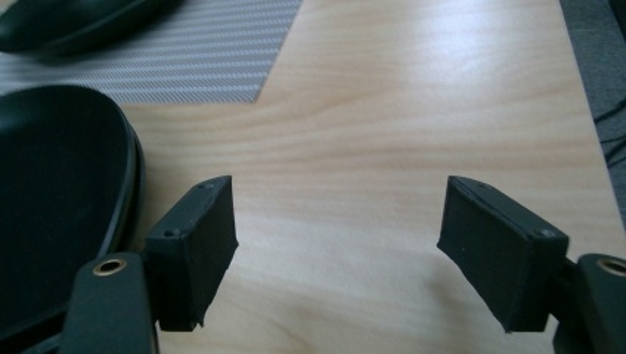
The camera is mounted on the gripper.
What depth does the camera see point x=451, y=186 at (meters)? It's about 0.092m away.
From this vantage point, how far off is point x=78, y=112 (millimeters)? Its depth is about 181mm.
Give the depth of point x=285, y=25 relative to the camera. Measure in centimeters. It's about 24.1cm away.
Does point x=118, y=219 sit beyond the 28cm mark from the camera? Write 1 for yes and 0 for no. 0
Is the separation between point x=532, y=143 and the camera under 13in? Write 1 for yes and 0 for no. 1
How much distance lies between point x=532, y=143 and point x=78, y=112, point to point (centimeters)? Around 23.4cm.
